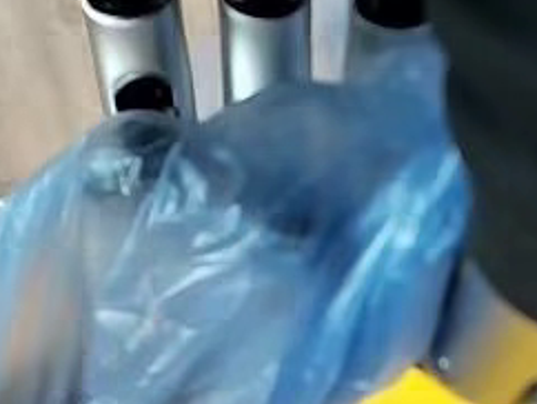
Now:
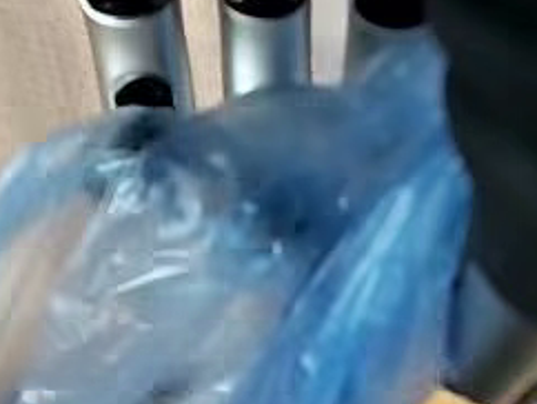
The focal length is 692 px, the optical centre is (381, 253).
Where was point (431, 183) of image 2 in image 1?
out of view
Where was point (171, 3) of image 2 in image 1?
on the gripper
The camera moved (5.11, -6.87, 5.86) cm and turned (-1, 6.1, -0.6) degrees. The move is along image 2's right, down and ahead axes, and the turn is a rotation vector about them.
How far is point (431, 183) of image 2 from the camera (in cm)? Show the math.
Same point in image 1: out of view, so can't triangulate
Depth by eye: about 10.6 cm
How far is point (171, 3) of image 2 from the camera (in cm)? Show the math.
Same point in image 1: it moves with the camera, so can't triangulate
Depth by eye: about 13.4 cm
